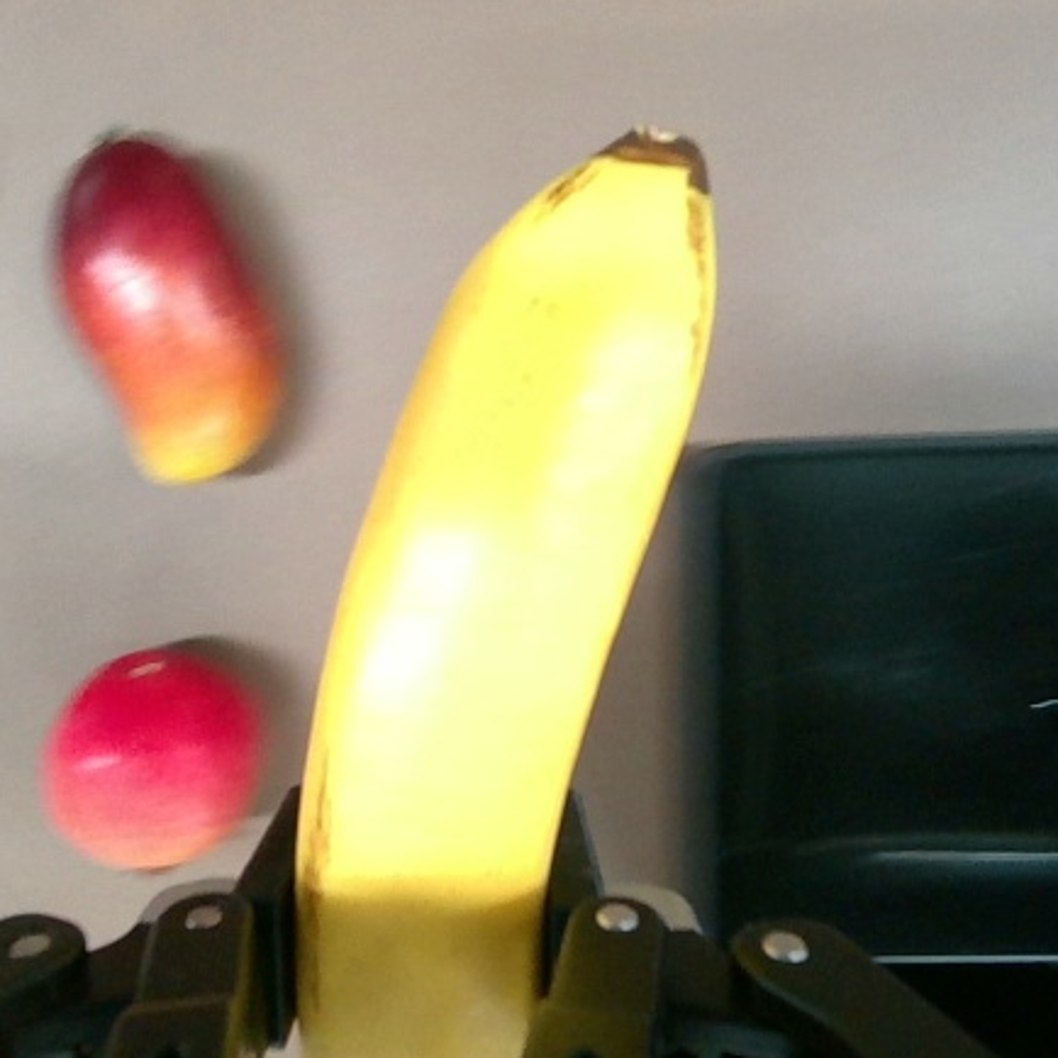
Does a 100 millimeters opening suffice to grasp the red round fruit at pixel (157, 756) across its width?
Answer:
Yes.
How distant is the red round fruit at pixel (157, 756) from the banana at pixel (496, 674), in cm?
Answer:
25.1 centimeters.
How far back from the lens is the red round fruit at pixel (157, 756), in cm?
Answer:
33.0 centimeters.
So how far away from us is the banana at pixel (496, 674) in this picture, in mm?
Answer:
118 millimeters.
